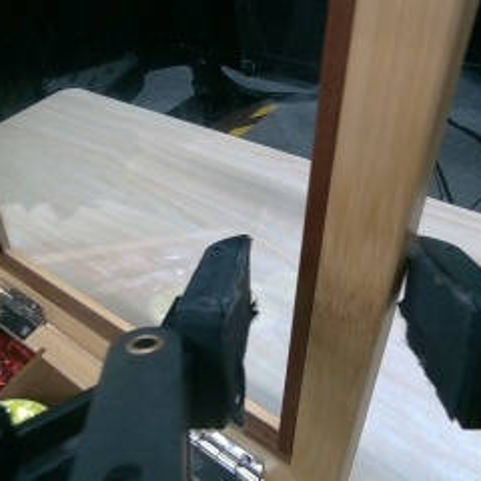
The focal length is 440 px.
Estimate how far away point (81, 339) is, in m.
0.203
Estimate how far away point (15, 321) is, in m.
0.223
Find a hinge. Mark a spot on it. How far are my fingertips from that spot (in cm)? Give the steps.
Where the fingertips would meet: at (324, 265), depth: about 11.2 cm
Hinge: at (17, 315), depth: about 22.5 cm
Forward = object depth - fingertip depth = 22.5 - 11.2 = 11.3 cm
Right of the fingertips: about -15.1 cm
Down from the fingertips: about 3.3 cm
Straight-line distance = sqrt(forward^2 + right^2 + down^2) = sqrt(11.3^2 + (-15.1)^2 + 3.3^2) = 19.1 cm
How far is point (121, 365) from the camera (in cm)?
6.1
